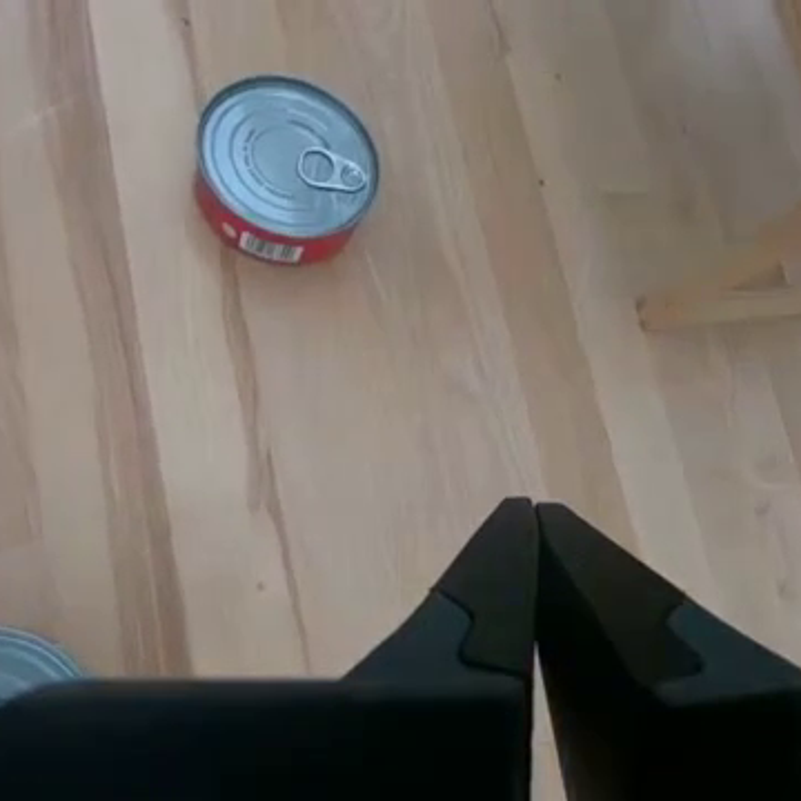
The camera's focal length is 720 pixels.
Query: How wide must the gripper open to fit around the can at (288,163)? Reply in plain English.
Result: The real width of the can at (288,163) is roughly 0.083 m.
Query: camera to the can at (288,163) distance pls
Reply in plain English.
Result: The can at (288,163) has a depth from the camera of 0.341 m.
